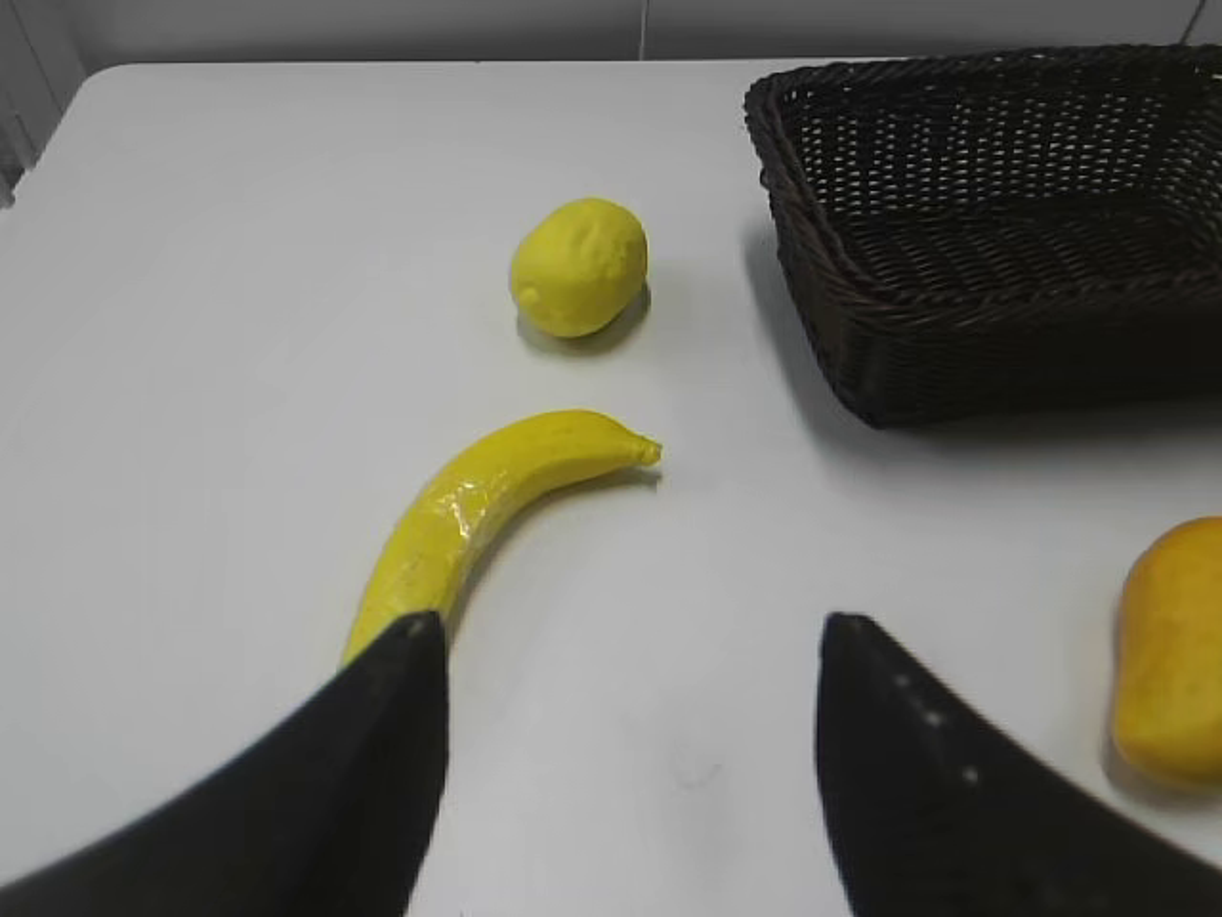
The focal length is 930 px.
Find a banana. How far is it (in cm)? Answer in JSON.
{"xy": [487, 512], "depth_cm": 38.7}
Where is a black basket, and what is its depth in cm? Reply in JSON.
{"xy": [993, 251], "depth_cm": 54.3}
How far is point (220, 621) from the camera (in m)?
0.38
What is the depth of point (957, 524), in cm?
42.5
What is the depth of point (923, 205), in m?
0.56
